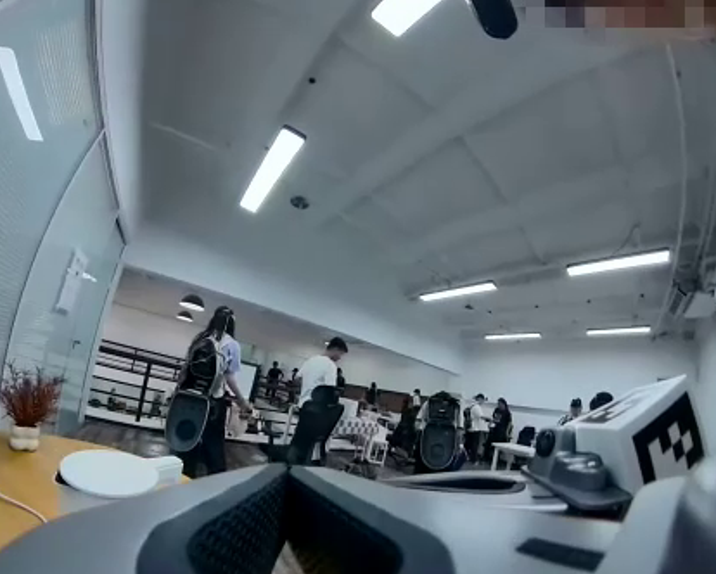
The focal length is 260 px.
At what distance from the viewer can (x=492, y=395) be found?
5.575 m

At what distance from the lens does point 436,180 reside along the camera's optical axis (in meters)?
3.264

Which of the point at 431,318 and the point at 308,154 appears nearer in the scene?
the point at 308,154

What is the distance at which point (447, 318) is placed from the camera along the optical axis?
6603 millimetres

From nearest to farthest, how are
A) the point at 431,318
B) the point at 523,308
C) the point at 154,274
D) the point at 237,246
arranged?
the point at 154,274
the point at 237,246
the point at 523,308
the point at 431,318

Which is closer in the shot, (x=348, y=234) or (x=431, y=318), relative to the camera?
(x=348, y=234)

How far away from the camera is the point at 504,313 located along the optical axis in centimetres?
598.4

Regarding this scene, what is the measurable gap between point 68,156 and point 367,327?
4.690 metres

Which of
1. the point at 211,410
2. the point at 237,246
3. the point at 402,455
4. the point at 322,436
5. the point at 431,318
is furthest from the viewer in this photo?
the point at 431,318

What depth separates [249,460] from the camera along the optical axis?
2.407 m

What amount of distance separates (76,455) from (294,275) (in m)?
3.996

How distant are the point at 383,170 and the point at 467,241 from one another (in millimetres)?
1823

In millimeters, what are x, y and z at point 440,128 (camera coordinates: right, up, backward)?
(884, 1609, -2618)

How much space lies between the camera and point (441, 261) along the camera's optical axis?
4835mm

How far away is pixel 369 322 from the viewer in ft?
16.376

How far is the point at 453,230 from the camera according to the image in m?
4.042

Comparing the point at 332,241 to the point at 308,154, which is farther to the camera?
the point at 332,241

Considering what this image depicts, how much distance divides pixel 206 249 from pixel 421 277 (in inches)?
157.72

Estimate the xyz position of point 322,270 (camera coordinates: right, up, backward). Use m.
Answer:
(-0.593, 0.290, -4.495)

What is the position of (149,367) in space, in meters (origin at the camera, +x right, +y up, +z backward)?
(-2.529, -0.921, -2.418)

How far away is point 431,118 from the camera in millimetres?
2522

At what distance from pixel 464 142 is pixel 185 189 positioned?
11.409 feet

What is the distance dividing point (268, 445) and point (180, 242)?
2.787 metres
